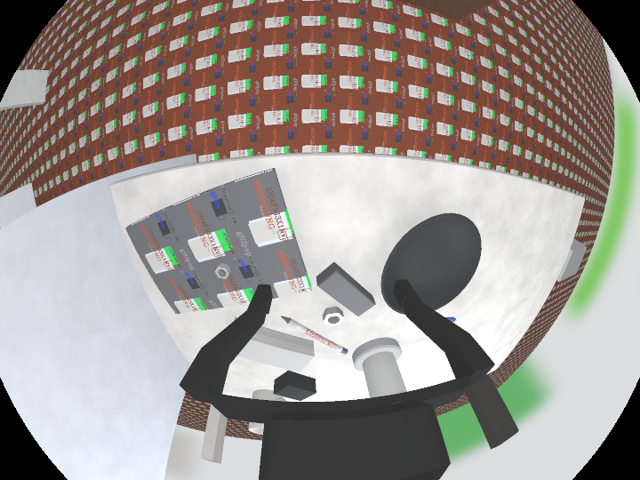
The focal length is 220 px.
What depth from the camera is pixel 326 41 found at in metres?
0.623

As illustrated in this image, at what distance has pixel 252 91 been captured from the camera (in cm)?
70.2

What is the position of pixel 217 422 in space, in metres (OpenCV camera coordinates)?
(-0.994, 1.768, 1.398)

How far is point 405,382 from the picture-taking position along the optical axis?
43.9 centimetres

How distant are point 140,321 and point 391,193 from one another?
2.190 ft

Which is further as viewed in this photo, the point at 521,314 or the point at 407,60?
the point at 407,60

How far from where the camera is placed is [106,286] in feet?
1.043

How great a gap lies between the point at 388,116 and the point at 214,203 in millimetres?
856

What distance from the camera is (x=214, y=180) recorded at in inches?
8.06

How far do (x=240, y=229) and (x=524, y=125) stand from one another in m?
1.624

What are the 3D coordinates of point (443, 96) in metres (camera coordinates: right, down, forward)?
(0.573, -0.668, 0.738)

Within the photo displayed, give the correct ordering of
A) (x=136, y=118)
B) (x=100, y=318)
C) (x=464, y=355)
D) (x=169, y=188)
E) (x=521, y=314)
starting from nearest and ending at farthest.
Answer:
1. (x=464, y=355)
2. (x=169, y=188)
3. (x=100, y=318)
4. (x=521, y=314)
5. (x=136, y=118)

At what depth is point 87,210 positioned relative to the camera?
267 mm

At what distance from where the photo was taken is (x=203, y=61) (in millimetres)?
606

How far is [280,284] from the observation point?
257 millimetres

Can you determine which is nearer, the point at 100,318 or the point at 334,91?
the point at 100,318

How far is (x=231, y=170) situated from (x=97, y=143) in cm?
132.1

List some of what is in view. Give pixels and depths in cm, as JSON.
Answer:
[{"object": "nut", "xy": [333, 319], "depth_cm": 29.5}, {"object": "box", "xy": [294, 386], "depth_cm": 33.6}, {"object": "book", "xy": [225, 236], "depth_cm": 22.4}, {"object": "bowl", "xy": [434, 260], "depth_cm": 26.6}, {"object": "pen", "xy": [314, 335], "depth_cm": 30.4}, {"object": "block", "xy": [345, 289], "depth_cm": 25.2}]
